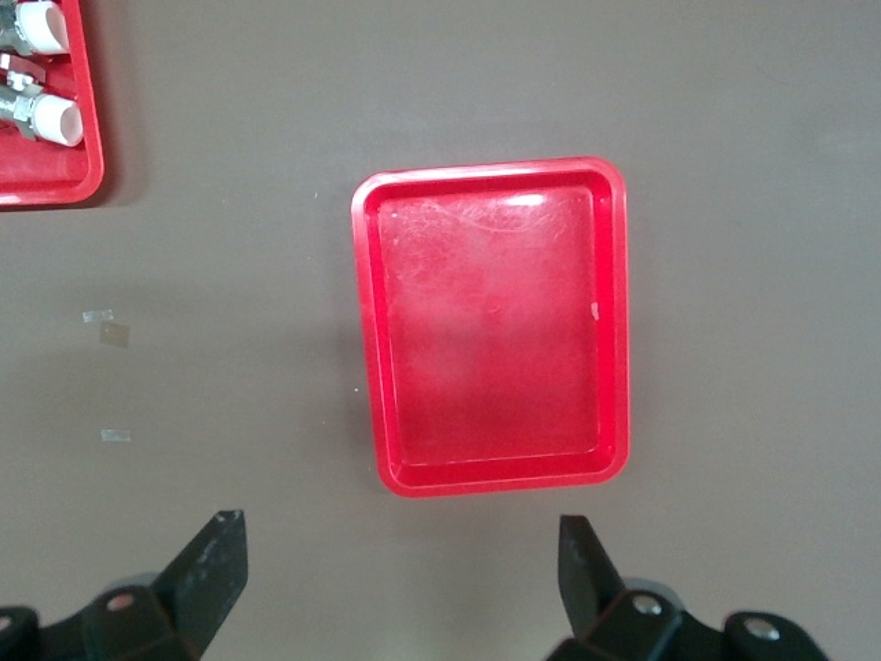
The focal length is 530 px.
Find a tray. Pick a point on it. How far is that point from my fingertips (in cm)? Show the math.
Where the fingertips would meet: at (408, 526), depth ≈ 16.4 cm
Tray: at (494, 332), depth ≈ 55.9 cm
Forward = object depth - fingertip depth = 55.9 - 16.4 = 39.5 cm
Right of the fingertips ≈ 6.4 cm
Down from the fingertips ≈ -6.0 cm
Straight-line distance = sqrt(forward^2 + right^2 + down^2) = sqrt(39.5^2 + 6.4^2 + (-6.0)^2) = 40.5 cm
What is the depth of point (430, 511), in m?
0.596
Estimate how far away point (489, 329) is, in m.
0.558
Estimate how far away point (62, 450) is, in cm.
57.5
